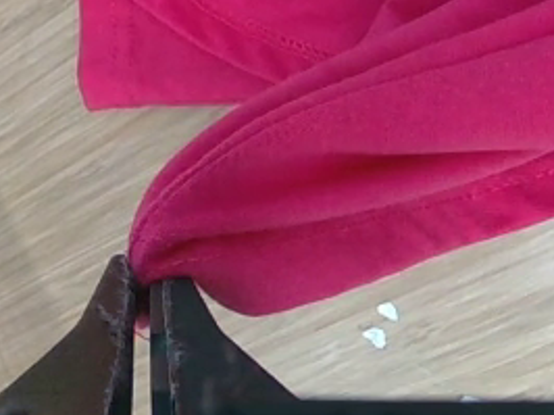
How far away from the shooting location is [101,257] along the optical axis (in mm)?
316

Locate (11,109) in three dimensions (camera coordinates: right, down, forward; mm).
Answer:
(-106, -39, 316)

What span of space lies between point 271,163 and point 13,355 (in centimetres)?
21.2

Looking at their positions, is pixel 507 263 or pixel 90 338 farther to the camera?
pixel 507 263

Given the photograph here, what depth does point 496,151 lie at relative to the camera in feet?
0.636

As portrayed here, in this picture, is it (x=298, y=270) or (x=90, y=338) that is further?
(x=298, y=270)

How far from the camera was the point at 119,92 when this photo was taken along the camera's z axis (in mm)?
291

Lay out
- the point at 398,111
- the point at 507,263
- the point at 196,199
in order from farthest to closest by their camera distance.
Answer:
the point at 507,263 > the point at 398,111 > the point at 196,199

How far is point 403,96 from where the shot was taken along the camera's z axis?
0.182 metres

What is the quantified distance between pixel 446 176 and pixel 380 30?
75mm

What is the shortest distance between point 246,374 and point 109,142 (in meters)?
0.225

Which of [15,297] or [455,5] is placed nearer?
[455,5]

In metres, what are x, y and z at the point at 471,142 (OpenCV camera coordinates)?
(0.042, -0.014, 0.185)

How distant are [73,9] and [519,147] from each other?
0.602 feet

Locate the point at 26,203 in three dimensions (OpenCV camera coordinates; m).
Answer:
(-0.101, -0.002, 0.322)

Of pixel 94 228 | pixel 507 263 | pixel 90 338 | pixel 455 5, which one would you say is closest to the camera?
pixel 90 338

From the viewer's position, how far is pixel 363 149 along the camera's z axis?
178 millimetres

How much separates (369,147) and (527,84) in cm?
4.1

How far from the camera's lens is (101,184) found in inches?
12.25

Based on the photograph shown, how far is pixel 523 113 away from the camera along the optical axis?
188 millimetres

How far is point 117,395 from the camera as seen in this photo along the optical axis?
0.086 metres

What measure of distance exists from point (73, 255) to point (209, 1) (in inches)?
4.51

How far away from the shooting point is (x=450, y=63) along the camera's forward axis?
0.192 m
